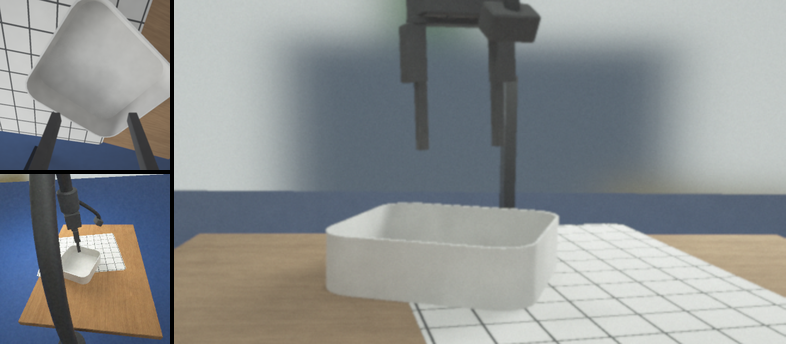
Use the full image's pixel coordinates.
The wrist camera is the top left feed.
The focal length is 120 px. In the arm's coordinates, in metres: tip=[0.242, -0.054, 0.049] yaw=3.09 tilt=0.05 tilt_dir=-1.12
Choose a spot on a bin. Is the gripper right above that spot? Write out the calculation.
Bin: at (100, 69)
Spot straight below the gripper: (96, 70)
Offset right in the image: about 0.007 m
Offset up in the image: about 0.002 m
Image right, in the arm's axes = (cos(yaw), sin(yaw)) = (cos(3.09), sin(3.09)) = (-0.999, 0.052)
Image up, in the arm's axes = (-sin(yaw), cos(yaw)) = (-0.052, -0.999)
Move = offset right * image right + offset up * image up = 0.007 * (-0.999, 0.052) + 0.002 * (-0.052, -0.999) = (-0.007, -0.002) m
Goal = tip + move = (0.242, -0.054) + (-0.007, -0.002) = (0.235, -0.056) m
Distance to move = sqrt((-0.007)^2 + (-0.002)^2) = 0.007 m
Lined up (within 0.02 m)? 0.007 < 0.02, so yes
